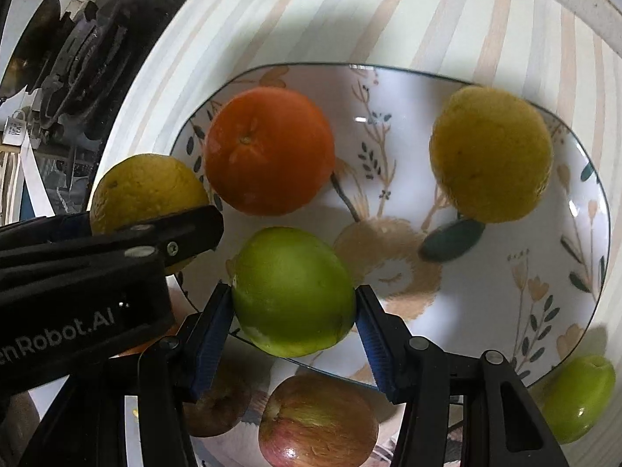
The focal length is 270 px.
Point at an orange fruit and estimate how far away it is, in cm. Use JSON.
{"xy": [268, 145], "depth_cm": 10.7}
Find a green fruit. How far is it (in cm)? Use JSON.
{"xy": [293, 287], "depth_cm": 9.5}
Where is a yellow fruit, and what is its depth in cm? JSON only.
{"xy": [492, 153], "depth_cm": 7.4}
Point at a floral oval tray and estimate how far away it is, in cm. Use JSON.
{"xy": [387, 213], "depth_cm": 13.7}
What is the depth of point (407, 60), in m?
0.138
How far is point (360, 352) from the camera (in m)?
0.129
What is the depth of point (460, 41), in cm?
12.3
